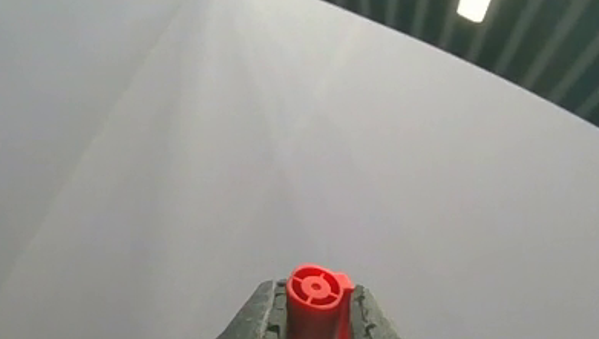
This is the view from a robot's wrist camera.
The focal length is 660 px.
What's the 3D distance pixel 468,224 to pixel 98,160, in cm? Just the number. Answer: 48.6
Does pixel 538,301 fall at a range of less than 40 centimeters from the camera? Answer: No
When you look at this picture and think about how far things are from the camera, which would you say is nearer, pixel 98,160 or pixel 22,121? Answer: pixel 22,121
